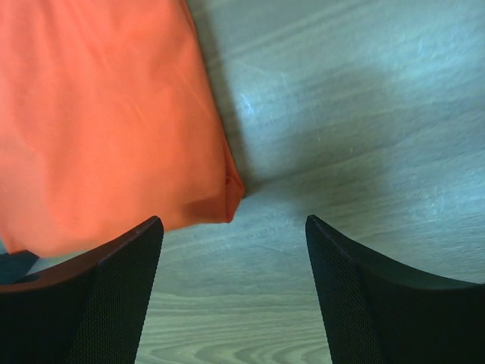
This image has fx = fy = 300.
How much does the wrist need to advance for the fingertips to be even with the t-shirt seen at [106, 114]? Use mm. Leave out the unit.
68
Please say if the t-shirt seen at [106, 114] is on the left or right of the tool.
left
